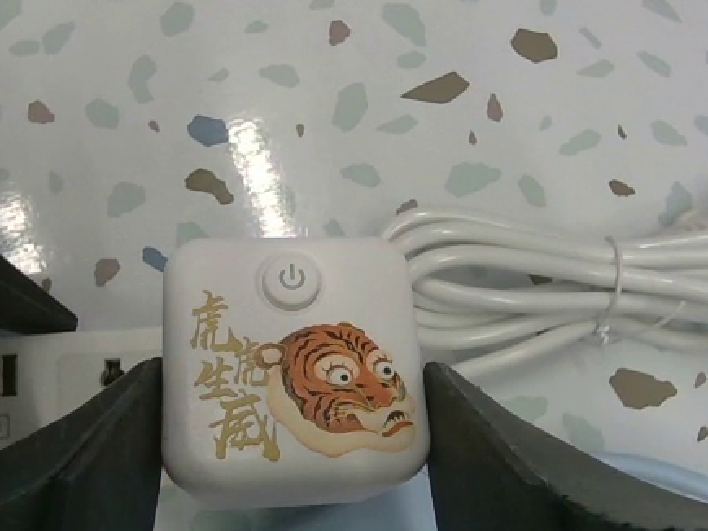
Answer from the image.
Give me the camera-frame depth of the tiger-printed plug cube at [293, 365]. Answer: 13.3 cm
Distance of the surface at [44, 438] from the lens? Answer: 9.3 cm
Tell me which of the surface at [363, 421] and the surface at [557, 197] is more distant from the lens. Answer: The surface at [557, 197]
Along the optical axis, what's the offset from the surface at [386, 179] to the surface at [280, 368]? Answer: -11.6 cm
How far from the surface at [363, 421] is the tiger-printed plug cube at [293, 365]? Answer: 1.8 cm
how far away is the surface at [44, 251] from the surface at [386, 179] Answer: 13.0 cm
